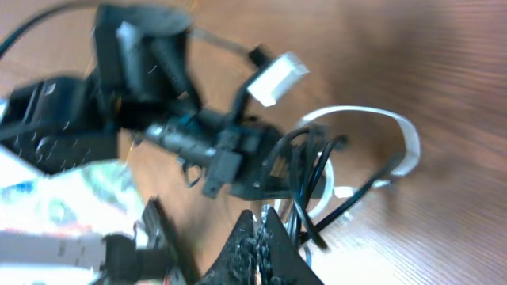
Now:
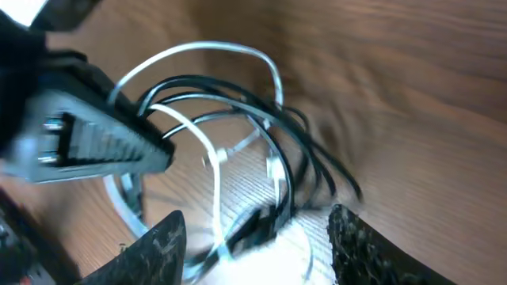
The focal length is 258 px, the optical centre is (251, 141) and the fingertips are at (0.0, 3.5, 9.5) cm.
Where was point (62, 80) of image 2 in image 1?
[263, 142]
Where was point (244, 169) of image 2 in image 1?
[363, 225]
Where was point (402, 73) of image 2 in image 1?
out of view
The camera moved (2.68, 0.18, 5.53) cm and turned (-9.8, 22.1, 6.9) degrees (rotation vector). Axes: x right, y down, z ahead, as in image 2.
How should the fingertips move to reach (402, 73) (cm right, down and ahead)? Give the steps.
Match in image 1: out of view, so can't triangulate
Depth by eye ≈ 22.2 cm
Right of the camera = (x - centre x) * depth / focal length = (402 - 251) * 22.2 / 258 = 13.0 cm
Down from the camera = (y - centre y) * depth / focal length = (73 - 141) * 22.2 / 258 = -5.9 cm
From the fingertips = (right, down, depth) - fingertips = (13.0, -5.9, 22.2) - (0.0, 3.5, 9.5) = (13.0, -9.4, 12.7) cm
Would closing now pinch that exact spot? no
